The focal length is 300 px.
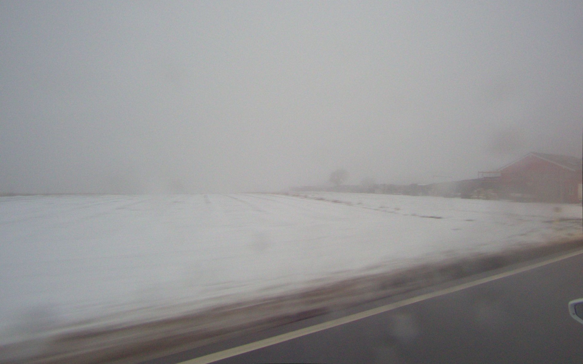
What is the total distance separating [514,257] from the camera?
6.30 meters

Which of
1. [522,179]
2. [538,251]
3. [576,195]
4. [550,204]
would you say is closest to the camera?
[538,251]

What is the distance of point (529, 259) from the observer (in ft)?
20.2

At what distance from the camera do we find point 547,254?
6.69 meters

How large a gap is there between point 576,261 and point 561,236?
3.48 metres

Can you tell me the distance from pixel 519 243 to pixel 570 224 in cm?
609

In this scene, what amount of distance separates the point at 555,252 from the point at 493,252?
1.44 meters

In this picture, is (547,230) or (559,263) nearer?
(559,263)

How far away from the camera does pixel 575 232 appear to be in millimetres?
9488

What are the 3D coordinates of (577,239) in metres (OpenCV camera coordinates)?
(8.12, 1.52, 8.54)

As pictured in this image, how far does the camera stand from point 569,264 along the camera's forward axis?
583 centimetres

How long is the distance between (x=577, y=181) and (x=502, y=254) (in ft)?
137

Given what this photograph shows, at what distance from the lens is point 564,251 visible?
271 inches

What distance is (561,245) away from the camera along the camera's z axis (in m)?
7.73

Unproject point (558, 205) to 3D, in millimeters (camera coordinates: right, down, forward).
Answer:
(8794, 691, 9940)

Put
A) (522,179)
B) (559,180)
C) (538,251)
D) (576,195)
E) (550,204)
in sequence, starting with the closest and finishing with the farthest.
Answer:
(538,251) < (550,204) < (576,195) < (559,180) < (522,179)

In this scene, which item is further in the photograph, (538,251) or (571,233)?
(571,233)

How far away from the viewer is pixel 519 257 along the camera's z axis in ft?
21.2

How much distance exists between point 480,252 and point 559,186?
48.6 metres

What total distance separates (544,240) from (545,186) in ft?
152

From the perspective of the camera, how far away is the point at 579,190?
35.9 metres

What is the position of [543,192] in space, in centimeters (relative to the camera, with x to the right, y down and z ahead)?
(3654, 123, 4384)

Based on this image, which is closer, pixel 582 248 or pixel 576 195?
pixel 582 248
